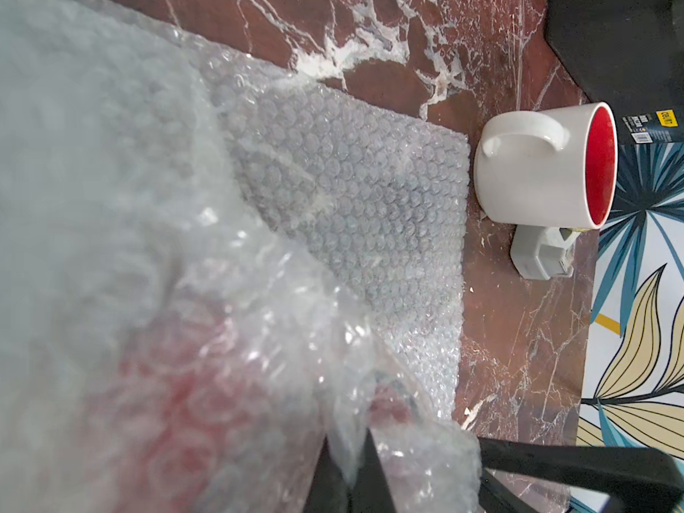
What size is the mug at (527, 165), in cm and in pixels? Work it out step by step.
True span ≈ 11.4 cm
Edges: (474, 165), (616, 165)
Apparent span = 616 − 474 = 142 px
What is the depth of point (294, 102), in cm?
18.4
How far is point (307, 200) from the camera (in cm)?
19.3
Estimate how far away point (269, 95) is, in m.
0.175
